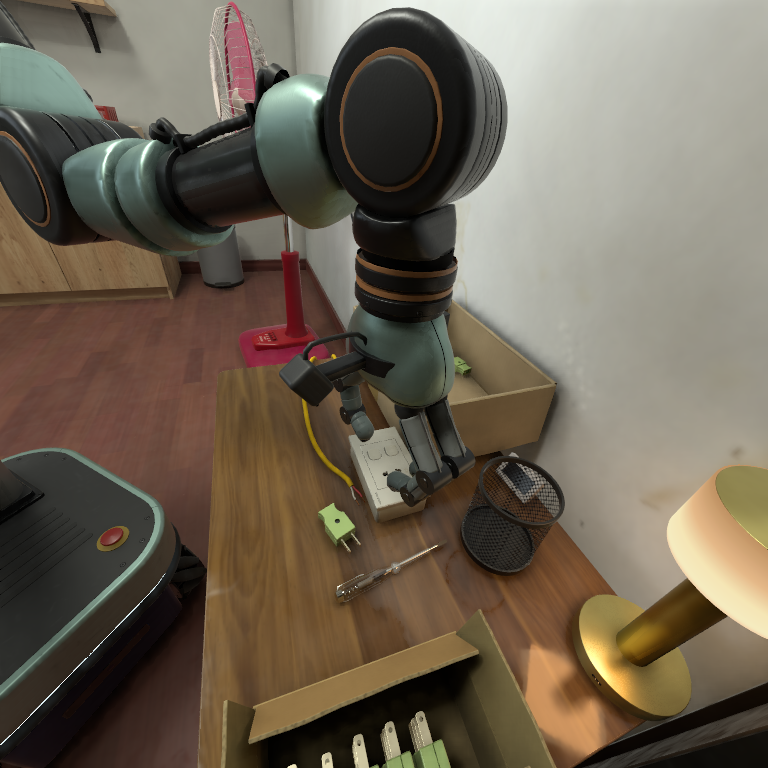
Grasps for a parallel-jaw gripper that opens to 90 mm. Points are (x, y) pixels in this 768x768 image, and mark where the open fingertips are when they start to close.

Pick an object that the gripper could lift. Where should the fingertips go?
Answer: [[321, 543], [356, 519]]

